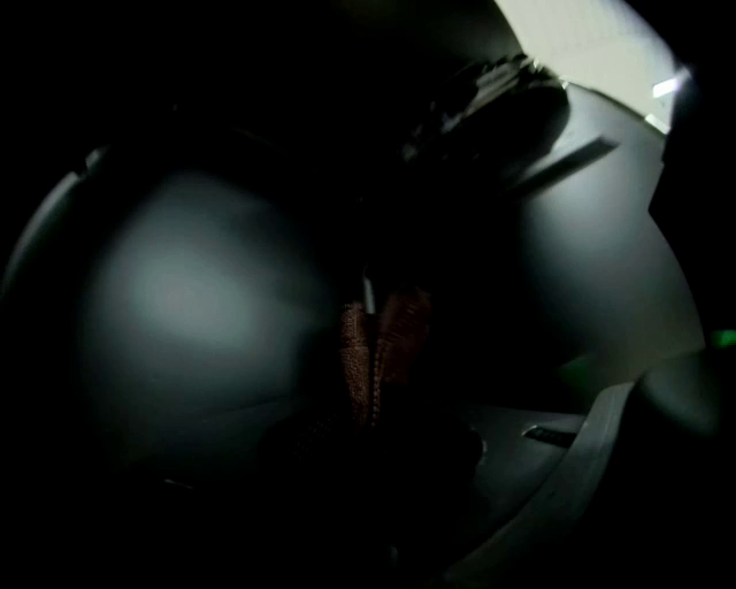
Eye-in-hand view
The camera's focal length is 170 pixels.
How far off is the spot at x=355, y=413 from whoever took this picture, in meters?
Approximately 0.083m.
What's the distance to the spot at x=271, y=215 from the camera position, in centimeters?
It's about 13.4cm away.
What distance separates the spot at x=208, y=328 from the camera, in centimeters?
It's 8.2cm away.
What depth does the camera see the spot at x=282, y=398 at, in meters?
About 0.099m.
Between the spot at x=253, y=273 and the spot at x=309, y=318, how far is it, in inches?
That's roughly 2.1in.
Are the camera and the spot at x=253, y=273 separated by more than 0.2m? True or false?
false
